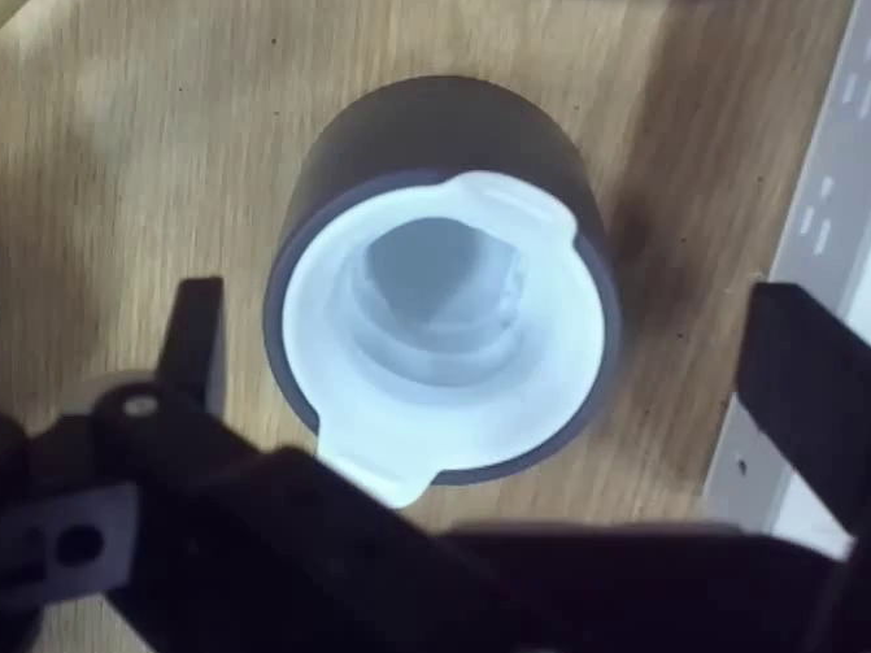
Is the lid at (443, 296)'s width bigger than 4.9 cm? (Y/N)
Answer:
Y
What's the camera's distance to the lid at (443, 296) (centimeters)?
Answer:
The estimated depth of the lid at (443, 296) from the camera is 29.2 cm.
